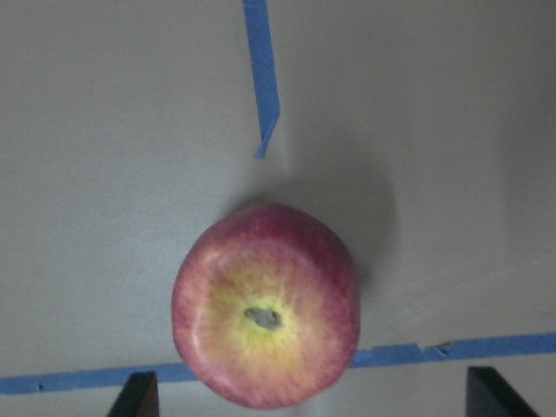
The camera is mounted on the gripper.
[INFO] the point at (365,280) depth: 9 inches
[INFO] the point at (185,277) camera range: 7 inches
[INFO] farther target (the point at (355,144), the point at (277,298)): The point at (355,144)
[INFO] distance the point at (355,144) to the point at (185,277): 4 inches
